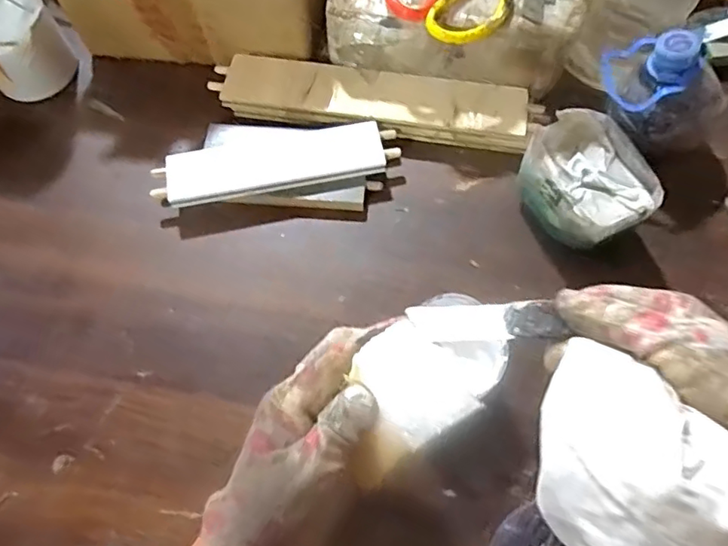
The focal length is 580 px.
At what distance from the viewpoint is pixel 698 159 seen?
52.5 centimetres

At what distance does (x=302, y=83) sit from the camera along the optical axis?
525mm

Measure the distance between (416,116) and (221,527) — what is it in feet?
1.18

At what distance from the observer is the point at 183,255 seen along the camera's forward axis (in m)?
0.51

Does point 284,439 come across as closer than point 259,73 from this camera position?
Yes

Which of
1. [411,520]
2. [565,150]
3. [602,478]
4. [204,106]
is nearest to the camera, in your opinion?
[602,478]

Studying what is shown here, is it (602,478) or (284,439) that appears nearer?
(602,478)

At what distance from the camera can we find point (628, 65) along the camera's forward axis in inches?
19.36

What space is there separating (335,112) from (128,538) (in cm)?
37.1

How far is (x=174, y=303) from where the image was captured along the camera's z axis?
0.50m

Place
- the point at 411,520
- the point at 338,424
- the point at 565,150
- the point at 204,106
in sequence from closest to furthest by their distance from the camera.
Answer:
the point at 338,424
the point at 411,520
the point at 565,150
the point at 204,106

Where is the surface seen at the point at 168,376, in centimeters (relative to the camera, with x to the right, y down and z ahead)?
(-15.6, 7.9, 46.9)

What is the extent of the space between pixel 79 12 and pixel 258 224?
0.25m

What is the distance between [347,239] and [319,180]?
5.9cm

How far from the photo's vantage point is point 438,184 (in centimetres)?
52.5

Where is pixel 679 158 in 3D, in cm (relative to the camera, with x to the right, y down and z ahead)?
(28.7, -10.8, 52.6)

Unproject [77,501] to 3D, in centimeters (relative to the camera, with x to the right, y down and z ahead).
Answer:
(-21.1, 16.4, 44.3)

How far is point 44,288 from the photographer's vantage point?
487mm

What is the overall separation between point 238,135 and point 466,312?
317 mm

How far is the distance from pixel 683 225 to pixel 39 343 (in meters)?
0.55

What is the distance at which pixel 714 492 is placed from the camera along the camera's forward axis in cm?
23.7

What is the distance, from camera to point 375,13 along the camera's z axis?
0.48 meters

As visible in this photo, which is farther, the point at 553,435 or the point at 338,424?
the point at 338,424
